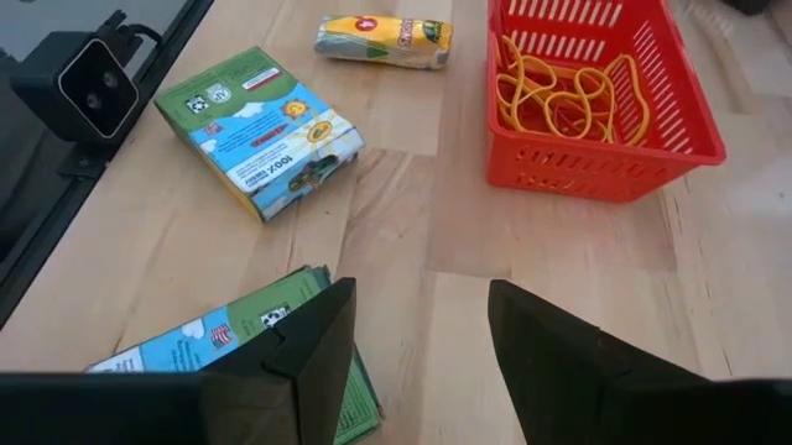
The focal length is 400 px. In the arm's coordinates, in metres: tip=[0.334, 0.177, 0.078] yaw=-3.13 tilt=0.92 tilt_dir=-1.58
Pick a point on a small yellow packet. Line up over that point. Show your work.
Small yellow packet: at (405, 42)
Where the gripper would land: (408, 369)
Gap right in the image ≈ 0.001 m
Gap up in the image ≈ 0.211 m
Image right, in the arm's axes = (cos(yaw), sin(yaw)) = (cos(-3.13), sin(-3.13)) = (-1.000, -0.012)
Image up, in the arm's axes = (-sin(yaw), cos(yaw)) = (0.012, -1.000)
Move = gap right * image right + gap up * image up = 0.001 * (-1.000, -0.012) + 0.211 * (0.012, -1.000) = (0.002, -0.211) m
New position = tip + move = (0.334, 0.177) + (0.002, -0.211) = (0.336, -0.034) m
Distance to move = sqrt(0.002^2 + (-0.211)^2) = 0.211 m
Lined up to begin with (within 0.02 m)? 0.211 >= 0.02, so no
